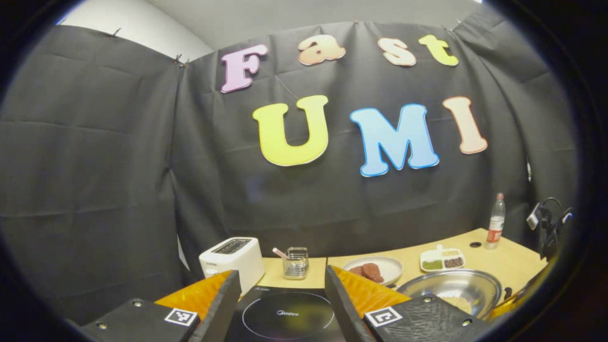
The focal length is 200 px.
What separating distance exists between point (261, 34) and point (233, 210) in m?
2.392

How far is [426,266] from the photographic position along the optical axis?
496 mm

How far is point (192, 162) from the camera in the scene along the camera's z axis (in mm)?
930

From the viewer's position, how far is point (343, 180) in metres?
0.831

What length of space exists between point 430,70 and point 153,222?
5.667 feet

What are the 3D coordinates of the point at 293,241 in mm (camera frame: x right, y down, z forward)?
(-43, 362, 843)

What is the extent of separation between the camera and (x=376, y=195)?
0.810m

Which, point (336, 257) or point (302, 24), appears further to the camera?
point (302, 24)

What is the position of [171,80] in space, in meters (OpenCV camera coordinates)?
(-0.890, -0.726, 0.999)

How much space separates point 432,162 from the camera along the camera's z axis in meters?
0.779

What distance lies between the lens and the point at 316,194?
0.843 meters

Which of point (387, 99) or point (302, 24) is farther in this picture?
point (302, 24)

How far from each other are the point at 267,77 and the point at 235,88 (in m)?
0.197

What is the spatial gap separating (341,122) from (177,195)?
95.8 cm

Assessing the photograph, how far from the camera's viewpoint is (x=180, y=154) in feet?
3.089

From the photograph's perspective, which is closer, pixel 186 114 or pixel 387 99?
pixel 387 99

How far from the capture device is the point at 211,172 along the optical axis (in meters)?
0.924
